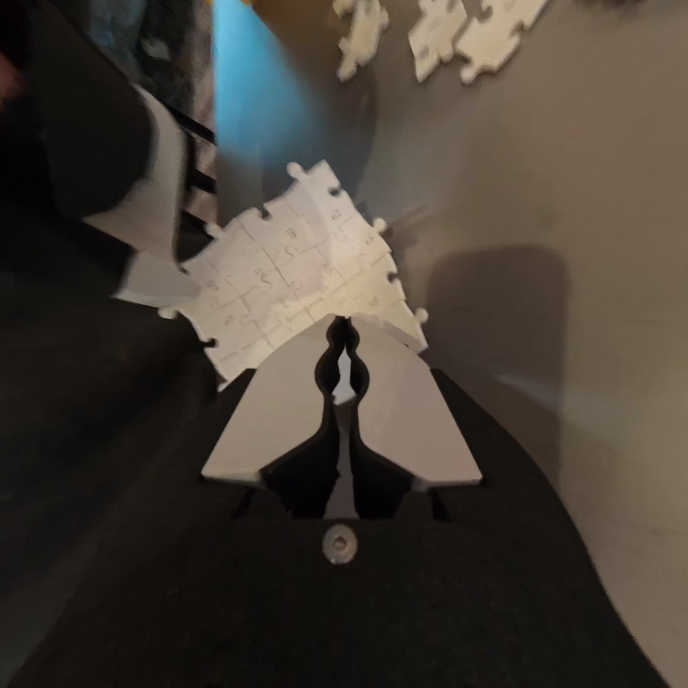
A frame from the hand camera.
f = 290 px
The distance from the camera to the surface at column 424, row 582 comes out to 4.5 cm.
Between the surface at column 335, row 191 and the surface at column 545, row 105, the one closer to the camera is the surface at column 545, row 105.
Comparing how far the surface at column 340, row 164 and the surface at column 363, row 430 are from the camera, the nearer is the surface at column 363, row 430.
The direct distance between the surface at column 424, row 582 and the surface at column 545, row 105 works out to 15.1 cm.
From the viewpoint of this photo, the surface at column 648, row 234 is 8.5 cm away.
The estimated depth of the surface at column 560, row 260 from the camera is 10.0 cm.
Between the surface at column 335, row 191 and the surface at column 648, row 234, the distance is 12.5 cm.
